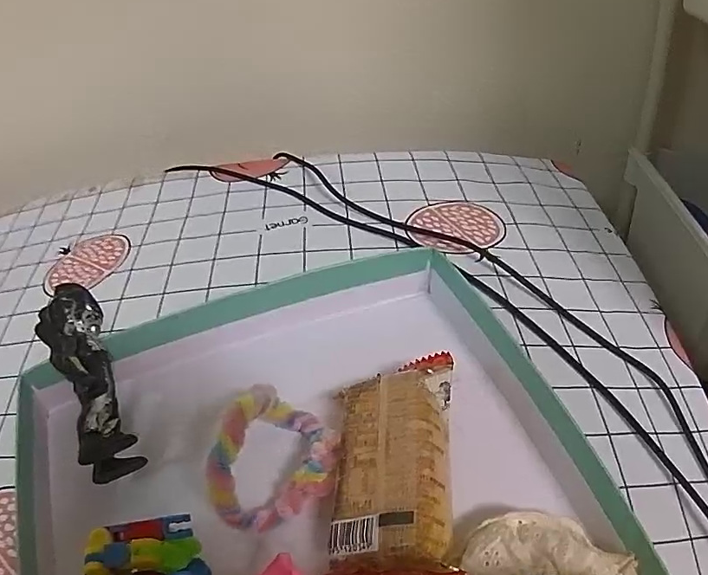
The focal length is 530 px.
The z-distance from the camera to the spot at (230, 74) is 17.0 inches.
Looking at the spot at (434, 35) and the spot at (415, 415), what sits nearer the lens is the spot at (415, 415).
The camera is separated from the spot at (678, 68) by 16.0 inches.
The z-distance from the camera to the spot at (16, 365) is 10.9 inches.
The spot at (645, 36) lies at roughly 15.8 inches from the camera.
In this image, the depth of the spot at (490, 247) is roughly 13.5 inches.
